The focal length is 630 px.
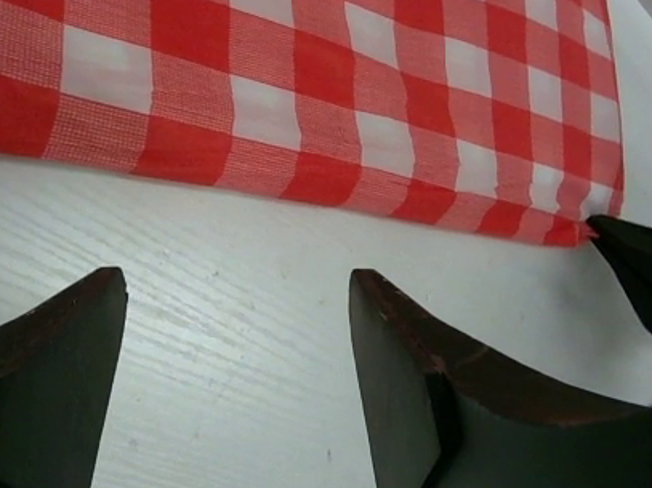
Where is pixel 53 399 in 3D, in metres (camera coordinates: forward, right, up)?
(0.097, -0.043, -0.025)

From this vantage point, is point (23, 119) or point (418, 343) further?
point (23, 119)

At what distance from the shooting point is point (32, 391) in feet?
0.289

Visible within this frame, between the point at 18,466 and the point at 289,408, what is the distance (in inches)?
7.12

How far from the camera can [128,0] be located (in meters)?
0.217

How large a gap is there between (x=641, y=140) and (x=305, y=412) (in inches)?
14.34

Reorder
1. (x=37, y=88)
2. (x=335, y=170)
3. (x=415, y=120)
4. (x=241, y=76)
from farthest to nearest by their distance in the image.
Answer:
(x=415, y=120), (x=335, y=170), (x=241, y=76), (x=37, y=88)

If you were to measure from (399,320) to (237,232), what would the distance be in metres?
0.149

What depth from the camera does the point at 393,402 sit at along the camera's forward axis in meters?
0.106

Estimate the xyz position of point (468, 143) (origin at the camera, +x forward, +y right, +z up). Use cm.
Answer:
(31.9, 7.1, 5.1)

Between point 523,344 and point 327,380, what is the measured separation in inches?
5.63

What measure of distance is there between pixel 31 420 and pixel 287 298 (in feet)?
0.581

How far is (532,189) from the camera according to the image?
0.353 meters

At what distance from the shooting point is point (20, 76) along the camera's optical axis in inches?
7.20

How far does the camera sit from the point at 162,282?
0.745 ft

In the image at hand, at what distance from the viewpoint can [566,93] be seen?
1.253 feet

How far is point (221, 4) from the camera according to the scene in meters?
0.243

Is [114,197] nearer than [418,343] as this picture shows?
No

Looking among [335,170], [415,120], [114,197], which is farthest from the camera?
[415,120]

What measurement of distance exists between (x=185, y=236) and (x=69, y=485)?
0.137 meters

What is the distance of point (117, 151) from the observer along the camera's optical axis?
0.680 feet

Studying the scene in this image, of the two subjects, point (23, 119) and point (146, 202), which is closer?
point (23, 119)

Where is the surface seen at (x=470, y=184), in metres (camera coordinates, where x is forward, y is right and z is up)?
(0.316, 0.071, 0.030)
